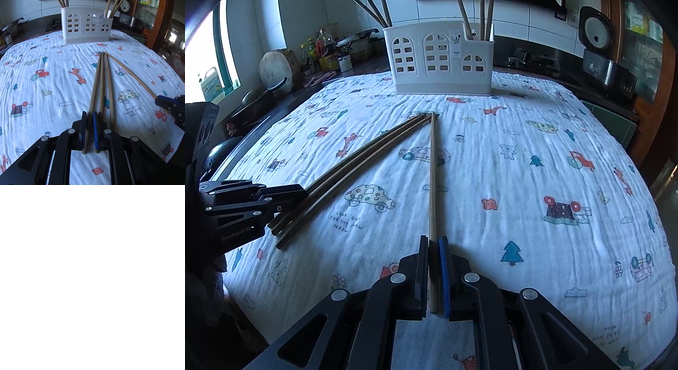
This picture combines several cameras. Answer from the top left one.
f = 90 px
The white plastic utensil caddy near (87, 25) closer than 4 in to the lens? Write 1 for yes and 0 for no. 0
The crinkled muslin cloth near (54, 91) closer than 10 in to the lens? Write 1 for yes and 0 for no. 1
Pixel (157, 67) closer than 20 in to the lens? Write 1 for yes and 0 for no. 1
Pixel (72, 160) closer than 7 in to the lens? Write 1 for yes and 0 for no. 1
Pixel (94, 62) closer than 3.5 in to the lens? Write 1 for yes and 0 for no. 0
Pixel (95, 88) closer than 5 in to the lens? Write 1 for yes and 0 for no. 0
